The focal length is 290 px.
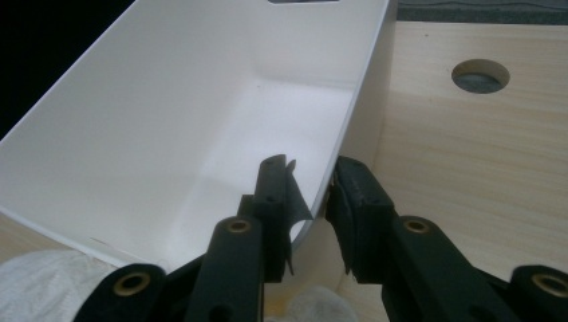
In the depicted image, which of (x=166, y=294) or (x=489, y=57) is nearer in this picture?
(x=166, y=294)

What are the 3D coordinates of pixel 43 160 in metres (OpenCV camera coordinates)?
(-0.158, 0.000, 0.190)

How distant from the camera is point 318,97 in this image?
31.1 cm

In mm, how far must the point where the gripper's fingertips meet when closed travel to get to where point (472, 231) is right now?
171

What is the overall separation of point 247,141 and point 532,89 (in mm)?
270

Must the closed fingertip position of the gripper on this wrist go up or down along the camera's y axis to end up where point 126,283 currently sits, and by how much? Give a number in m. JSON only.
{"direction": "down", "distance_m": 0.018}

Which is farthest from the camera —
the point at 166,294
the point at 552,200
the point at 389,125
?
the point at 389,125

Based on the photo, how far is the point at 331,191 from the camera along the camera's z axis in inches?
3.71

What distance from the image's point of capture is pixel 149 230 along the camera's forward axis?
0.833 feet

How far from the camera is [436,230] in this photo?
68mm

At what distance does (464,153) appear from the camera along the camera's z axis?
24.6 centimetres

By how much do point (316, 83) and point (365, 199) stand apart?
26.2 centimetres

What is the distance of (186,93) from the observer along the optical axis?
27.5cm

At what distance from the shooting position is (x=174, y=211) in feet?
0.89

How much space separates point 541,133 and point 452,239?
0.12 metres

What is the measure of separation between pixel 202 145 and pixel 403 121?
0.20m

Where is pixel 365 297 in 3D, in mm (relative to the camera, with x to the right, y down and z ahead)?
(58, 96, 205)

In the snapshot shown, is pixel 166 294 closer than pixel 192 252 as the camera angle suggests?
Yes

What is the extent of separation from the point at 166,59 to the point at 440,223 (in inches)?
10.30

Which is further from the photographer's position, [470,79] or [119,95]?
[470,79]

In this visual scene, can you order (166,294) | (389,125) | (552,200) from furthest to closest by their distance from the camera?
(389,125), (552,200), (166,294)

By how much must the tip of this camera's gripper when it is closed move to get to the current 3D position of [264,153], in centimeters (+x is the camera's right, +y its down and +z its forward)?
(-2.7, -1.4, 17.5)

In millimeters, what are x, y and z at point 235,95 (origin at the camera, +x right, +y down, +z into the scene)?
(-54, -72, 325)

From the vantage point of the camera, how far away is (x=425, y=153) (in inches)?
10.02

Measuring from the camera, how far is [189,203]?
276 millimetres

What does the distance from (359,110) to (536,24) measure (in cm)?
30.3

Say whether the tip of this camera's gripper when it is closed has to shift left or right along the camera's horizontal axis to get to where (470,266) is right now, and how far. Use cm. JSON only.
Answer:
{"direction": "right", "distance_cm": 2.8}
